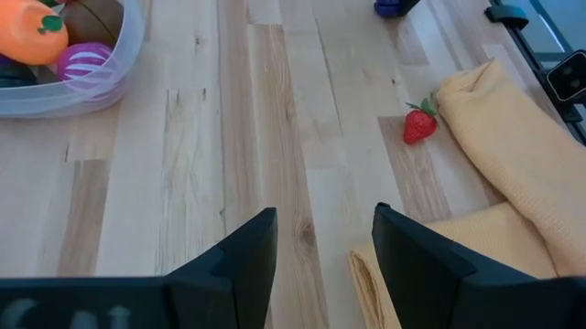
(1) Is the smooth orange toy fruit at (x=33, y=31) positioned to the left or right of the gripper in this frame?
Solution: Left.
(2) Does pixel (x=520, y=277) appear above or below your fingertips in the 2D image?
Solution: Below.
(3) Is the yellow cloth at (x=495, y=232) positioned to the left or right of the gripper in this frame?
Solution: Right.
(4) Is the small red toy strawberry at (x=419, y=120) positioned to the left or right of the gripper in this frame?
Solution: Right.
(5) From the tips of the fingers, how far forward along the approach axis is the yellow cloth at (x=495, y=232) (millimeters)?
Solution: 132 millimeters.
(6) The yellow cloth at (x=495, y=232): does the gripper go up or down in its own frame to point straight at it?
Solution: Down.
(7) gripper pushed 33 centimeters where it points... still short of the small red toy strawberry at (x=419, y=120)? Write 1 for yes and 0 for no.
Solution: 0
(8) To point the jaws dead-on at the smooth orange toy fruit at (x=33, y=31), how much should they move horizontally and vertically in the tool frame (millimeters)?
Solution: Left 219 millimeters, up 78 millimeters.
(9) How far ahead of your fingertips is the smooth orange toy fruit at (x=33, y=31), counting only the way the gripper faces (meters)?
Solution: 0.159 meters.
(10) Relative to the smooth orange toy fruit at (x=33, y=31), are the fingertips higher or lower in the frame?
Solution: Lower.
